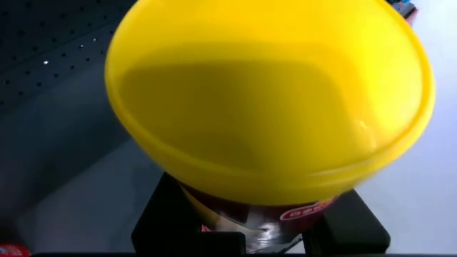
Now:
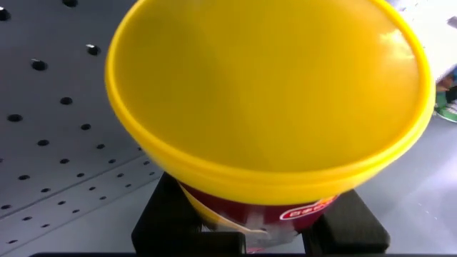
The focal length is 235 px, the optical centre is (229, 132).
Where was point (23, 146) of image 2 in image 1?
out of view
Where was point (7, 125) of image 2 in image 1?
out of view
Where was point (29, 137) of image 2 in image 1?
out of view
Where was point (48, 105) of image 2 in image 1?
out of view
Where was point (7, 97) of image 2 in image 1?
out of view
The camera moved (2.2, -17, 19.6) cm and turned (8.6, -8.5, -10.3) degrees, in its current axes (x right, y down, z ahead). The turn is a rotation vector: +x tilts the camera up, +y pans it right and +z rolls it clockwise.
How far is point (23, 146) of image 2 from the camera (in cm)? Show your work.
Match in image 1: out of view, so can't triangulate
Estimated depth ≈ 14.6 cm
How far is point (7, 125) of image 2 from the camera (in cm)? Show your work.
Match in image 1: out of view, so can't triangulate
Estimated depth ≈ 12.9 cm
